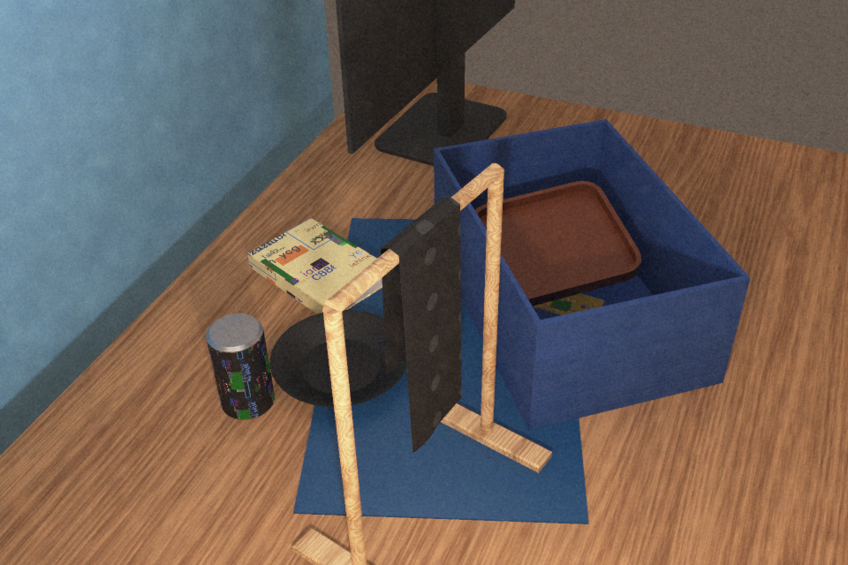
Q1. Camera distance of the can near [241, 365], in cm? Answer in JSON.
A1. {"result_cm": 108}

Q2. ok so the tray near [564, 242] and the monitor near [407, 63], which one is further away from the camera in this shot
Answer in JSON.
A2. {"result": "monitor"}

Q3. How distant is the monitor near [407, 63] from the tray near [564, 242], in cm? Answer in JSON.
A3. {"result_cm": 41}

Q4. Which of the surface at [685, 387] or the book near [312, 264] is the shorter distance from the camera? Answer in JSON.
A4. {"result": "surface at [685, 387]"}

Q5. Is the surface at [650, 221] nearer the camera than the surface at [634, 144] is? Answer in JSON.
A5. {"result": true}

Q6. How long would a straight line from the book near [312, 264] to the surface at [388, 202] be, in cm? Answer in JSON.
A6. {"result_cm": 22}

Q7. Give me the range from the camera to the surface at [388, 202]. [cm] Answer in JSON.
A7. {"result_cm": 150}

Q8. So how far away from us is the surface at [511, 13] in this picture, in cm? Answer in JSON.
A8. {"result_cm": 412}

